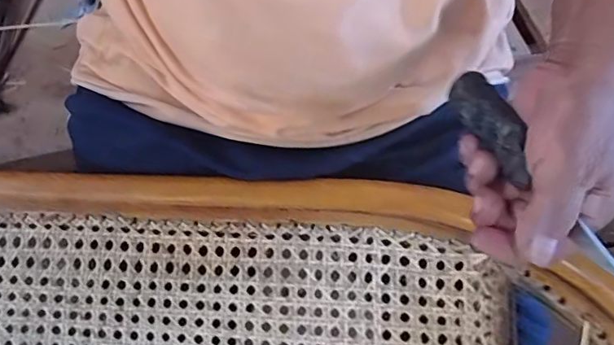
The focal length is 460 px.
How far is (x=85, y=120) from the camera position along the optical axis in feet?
1.221

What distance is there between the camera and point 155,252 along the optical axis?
366 millimetres

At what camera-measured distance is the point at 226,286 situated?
1.213 ft

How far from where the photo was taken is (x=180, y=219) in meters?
0.369

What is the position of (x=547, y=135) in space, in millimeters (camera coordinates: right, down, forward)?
(126, -21, 278)

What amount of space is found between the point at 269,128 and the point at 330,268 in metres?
0.119

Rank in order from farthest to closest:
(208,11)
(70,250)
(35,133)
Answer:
1. (35,133)
2. (70,250)
3. (208,11)

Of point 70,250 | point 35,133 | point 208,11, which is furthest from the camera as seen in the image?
point 35,133

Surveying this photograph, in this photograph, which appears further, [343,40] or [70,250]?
[70,250]

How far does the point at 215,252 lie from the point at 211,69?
151 millimetres

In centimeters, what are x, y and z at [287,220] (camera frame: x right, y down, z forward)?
(-1.7, 3.8, 38.0)

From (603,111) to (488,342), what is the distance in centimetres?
18.5

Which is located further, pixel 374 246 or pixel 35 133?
pixel 35 133

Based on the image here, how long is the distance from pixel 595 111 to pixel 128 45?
30.4 cm

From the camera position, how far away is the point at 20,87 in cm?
47.0

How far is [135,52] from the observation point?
1.122 feet

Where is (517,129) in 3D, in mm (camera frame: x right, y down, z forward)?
(125, -27, 311)

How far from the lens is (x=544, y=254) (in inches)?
11.17

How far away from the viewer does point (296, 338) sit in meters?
0.371

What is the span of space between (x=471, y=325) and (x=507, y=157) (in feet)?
0.440

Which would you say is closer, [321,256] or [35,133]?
[321,256]

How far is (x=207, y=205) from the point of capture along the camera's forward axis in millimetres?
374

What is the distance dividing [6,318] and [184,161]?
7.67 inches
